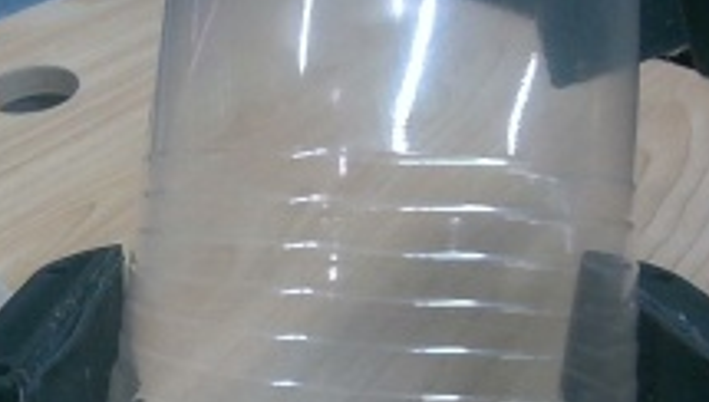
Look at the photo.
Pixel x=120, y=291 appears at a camera distance of 9.3cm.
A straight line from pixel x=64, y=169 to pixel x=70, y=245 would be 5.5cm long.
Depth comparison of pixel x=90, y=219 and pixel x=67, y=130: the farther is pixel x=67, y=130.
The Euclidean distance from pixel x=120, y=291 to pixel x=661, y=176 measures 30.1cm.
From the lens, pixel x=64, y=169 is about 31.8cm away.
The z-distance from the camera to pixel x=133, y=215 is 29.5cm.
